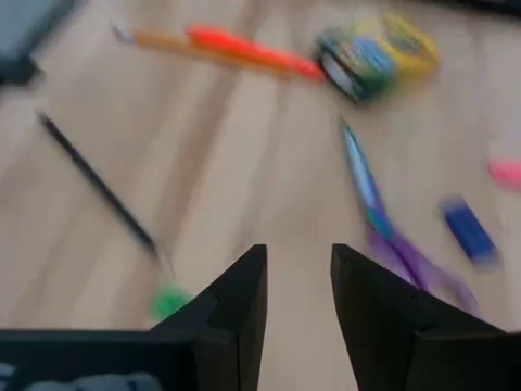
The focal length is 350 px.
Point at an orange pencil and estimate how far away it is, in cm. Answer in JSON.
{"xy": [211, 37], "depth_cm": 34.1}
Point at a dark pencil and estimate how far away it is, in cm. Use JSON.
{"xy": [90, 174], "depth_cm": 25.4}
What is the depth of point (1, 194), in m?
0.240
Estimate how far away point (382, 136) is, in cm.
30.1
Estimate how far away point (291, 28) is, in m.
0.362
